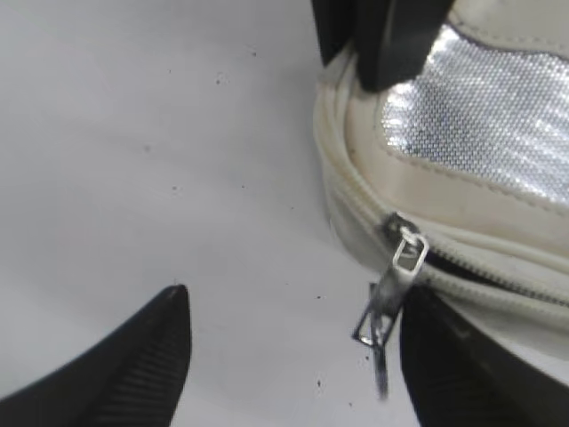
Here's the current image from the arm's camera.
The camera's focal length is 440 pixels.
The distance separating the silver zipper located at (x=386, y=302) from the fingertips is 2.6 cm.
